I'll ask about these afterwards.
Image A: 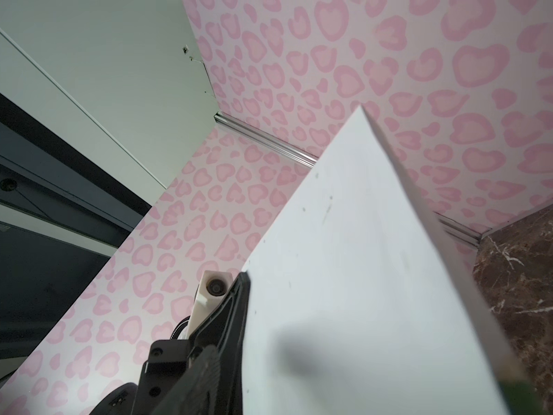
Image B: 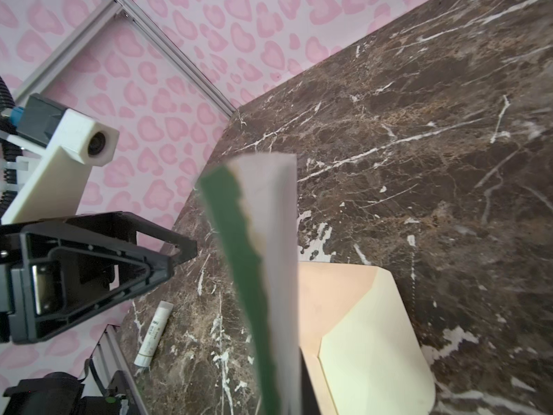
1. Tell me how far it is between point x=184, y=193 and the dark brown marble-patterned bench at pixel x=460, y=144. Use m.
0.743 metres.
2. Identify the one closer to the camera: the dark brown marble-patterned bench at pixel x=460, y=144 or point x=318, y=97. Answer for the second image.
The dark brown marble-patterned bench at pixel x=460, y=144.
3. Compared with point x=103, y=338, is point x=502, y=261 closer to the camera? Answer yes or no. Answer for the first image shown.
Yes.
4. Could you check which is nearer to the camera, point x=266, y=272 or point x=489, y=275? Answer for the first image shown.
Point x=266, y=272.
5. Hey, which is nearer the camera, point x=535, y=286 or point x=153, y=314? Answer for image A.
Point x=535, y=286.
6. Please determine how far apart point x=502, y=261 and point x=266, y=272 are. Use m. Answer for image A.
0.601 metres.
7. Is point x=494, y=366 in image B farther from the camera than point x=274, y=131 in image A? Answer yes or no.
No.
